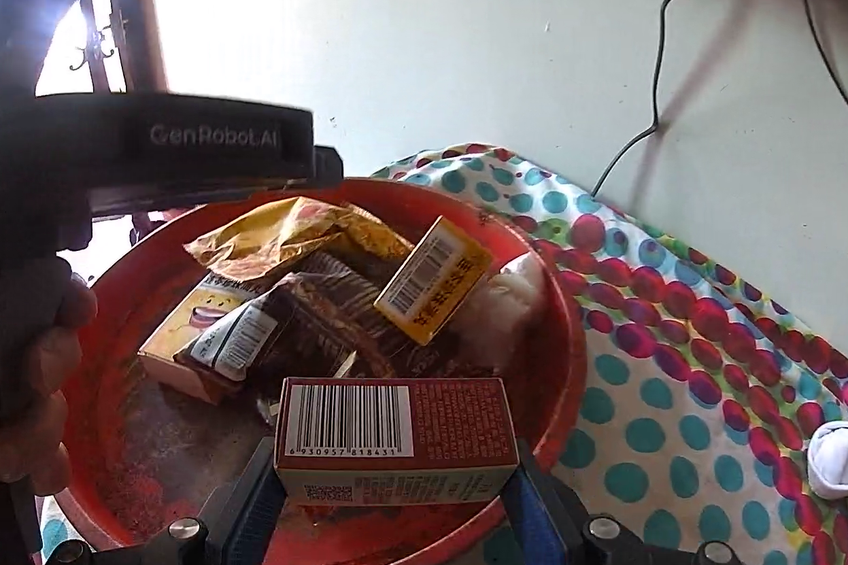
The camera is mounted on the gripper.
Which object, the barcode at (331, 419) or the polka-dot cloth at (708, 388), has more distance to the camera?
polka-dot cloth
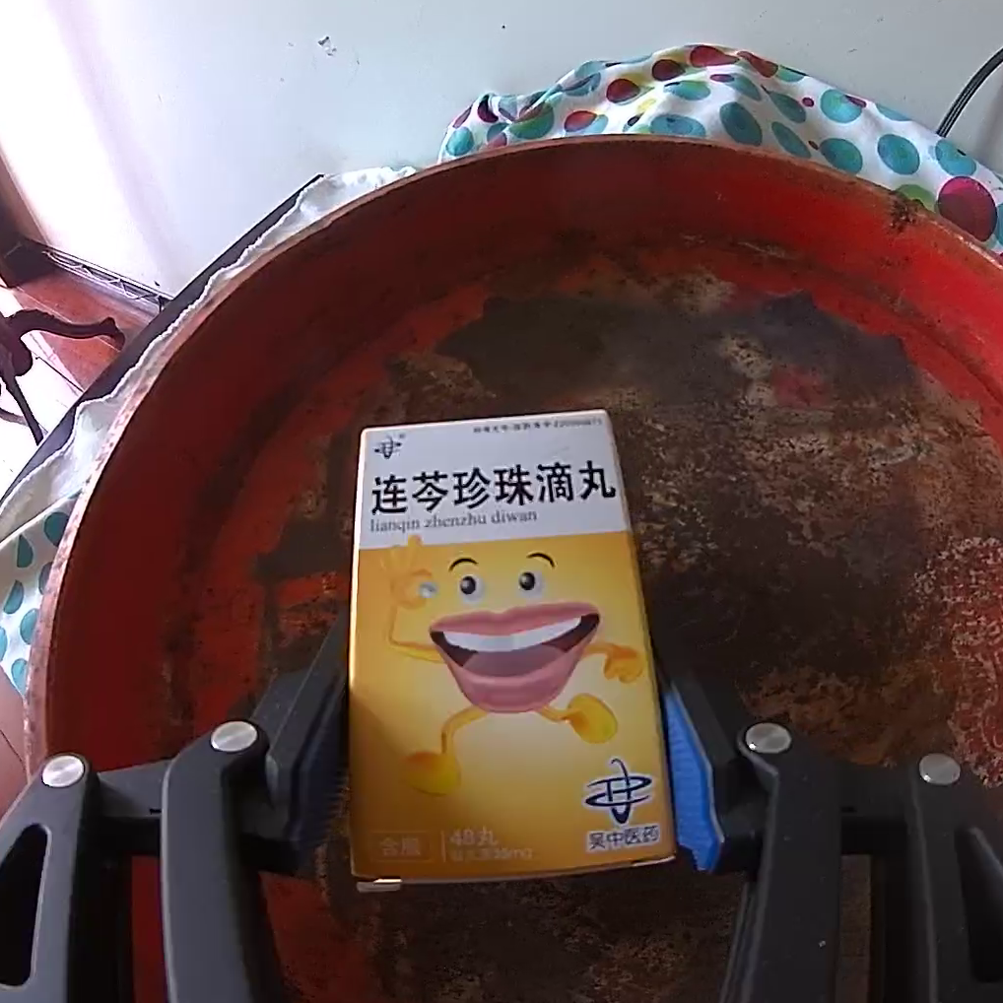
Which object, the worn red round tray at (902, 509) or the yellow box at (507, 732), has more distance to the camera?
worn red round tray
